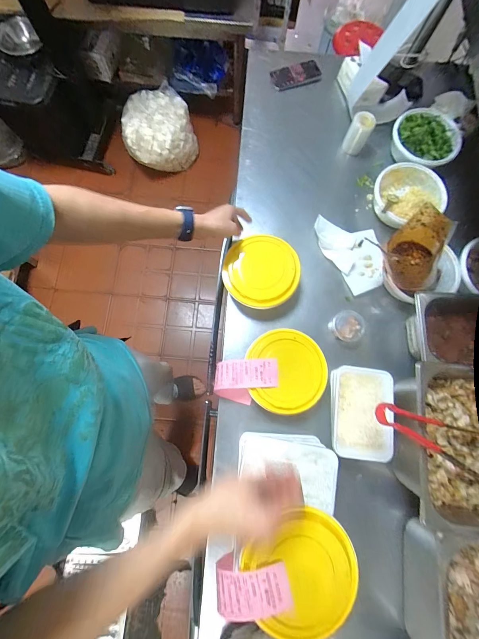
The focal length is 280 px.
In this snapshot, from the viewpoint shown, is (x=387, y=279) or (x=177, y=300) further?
(x=177, y=300)

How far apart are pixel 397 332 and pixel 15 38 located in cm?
200.1

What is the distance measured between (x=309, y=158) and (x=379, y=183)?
199 mm

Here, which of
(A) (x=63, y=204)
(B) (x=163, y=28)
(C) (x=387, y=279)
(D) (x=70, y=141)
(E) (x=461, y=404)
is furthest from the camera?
(D) (x=70, y=141)

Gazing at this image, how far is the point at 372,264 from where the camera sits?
70.9cm

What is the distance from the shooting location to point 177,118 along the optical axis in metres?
1.486

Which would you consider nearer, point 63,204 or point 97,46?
point 63,204

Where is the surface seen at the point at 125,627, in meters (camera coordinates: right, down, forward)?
(-0.470, 1.264, 1.163)

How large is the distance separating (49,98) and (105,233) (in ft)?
5.068

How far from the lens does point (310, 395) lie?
0.557m

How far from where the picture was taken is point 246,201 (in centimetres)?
74.9

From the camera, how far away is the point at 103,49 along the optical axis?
1.572 metres

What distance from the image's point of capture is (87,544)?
372 millimetres

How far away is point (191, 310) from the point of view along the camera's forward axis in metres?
1.475

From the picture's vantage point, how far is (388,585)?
588 millimetres

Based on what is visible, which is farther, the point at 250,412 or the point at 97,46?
the point at 97,46

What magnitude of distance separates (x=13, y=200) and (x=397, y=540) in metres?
0.887

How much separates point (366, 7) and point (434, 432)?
2471mm

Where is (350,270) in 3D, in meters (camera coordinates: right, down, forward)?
(0.272, -0.122, 0.690)

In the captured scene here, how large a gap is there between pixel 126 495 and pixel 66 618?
178 mm

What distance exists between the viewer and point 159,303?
1475mm

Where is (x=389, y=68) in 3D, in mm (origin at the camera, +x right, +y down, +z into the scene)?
(459, -770, 858)

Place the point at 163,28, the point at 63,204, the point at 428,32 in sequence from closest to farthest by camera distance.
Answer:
the point at 63,204, the point at 428,32, the point at 163,28
